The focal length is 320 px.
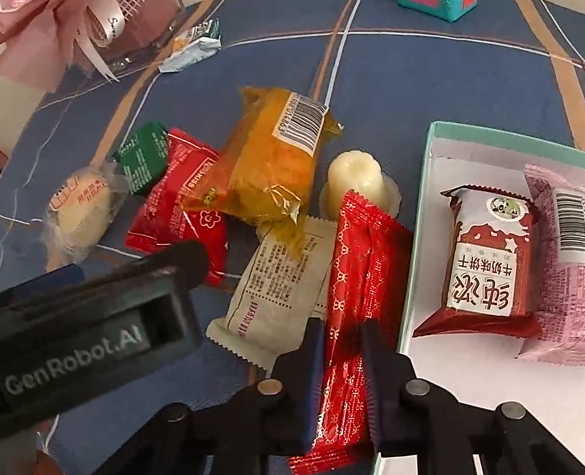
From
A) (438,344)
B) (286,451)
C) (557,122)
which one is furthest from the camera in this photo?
(557,122)

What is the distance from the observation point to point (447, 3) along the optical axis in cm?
21.2

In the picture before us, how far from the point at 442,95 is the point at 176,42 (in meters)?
0.277

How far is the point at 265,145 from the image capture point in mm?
150

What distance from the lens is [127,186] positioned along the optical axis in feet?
0.684

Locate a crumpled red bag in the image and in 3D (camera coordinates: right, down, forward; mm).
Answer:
[175, 206], at (-65, -17, 164)

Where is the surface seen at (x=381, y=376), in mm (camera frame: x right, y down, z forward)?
(24, 40, 81)

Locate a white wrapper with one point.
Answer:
(277, 293)

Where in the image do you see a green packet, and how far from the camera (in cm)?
(144, 155), 21.9 cm

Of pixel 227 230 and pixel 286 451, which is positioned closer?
pixel 286 451

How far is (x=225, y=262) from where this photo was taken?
19.1cm

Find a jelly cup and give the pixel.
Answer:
(356,183)

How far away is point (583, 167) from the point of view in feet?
0.424

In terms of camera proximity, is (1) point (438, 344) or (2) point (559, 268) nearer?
(2) point (559, 268)

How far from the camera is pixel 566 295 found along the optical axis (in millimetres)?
99

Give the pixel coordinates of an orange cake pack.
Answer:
(272,160)

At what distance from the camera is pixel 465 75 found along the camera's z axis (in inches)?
7.69

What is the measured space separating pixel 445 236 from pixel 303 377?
11.6cm

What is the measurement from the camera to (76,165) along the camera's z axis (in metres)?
0.291

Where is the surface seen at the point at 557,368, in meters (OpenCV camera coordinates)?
(0.139, 0.071, 0.113)

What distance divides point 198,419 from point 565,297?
0.493ft

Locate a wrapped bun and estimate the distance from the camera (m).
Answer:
[80, 211], 0.198 m

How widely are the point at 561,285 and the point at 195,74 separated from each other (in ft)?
1.108
